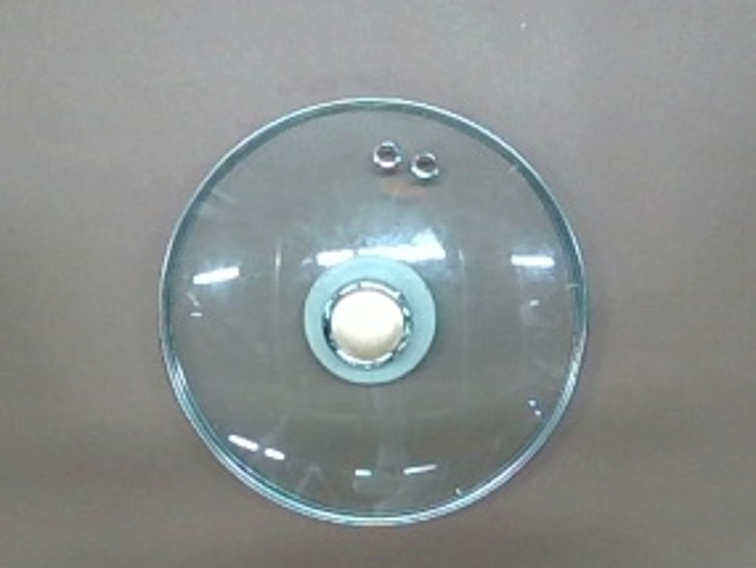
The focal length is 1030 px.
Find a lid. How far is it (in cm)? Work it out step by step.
Position in the image: (375, 280)
Opposite edges: (374, 99), (374, 524)
Size in the image = 524 - 99 = 425 px
Physical size ~ 23.7 cm
Depth = focal length * physical size / size in the image = 1030 * 23.7 / 425 = 57.4 cm
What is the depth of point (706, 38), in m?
0.55
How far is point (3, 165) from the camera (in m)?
0.58
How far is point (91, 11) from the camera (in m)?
0.57
